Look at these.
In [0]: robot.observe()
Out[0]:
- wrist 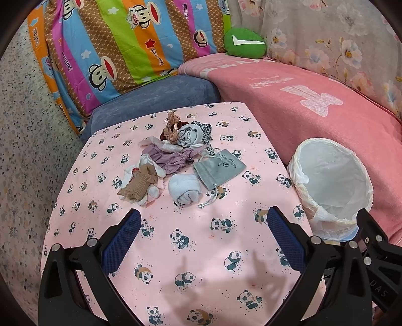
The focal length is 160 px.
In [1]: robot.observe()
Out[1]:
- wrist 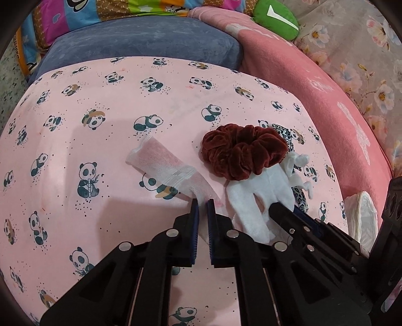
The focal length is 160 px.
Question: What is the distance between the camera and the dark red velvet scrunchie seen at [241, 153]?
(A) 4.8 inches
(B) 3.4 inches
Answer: A

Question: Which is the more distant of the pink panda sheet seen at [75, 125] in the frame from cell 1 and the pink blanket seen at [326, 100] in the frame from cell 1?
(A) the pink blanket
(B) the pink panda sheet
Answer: A

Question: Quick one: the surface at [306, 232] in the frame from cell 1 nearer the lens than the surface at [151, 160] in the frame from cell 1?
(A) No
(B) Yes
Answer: B

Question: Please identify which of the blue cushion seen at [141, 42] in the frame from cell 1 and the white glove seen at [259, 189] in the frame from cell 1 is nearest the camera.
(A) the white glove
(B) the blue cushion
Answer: A

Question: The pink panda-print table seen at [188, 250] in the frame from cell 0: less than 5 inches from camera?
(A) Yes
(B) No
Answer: B

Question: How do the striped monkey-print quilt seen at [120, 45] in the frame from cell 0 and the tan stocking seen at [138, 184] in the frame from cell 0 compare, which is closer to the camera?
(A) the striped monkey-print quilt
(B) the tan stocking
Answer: B

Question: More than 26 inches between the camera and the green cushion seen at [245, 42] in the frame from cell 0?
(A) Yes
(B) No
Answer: A

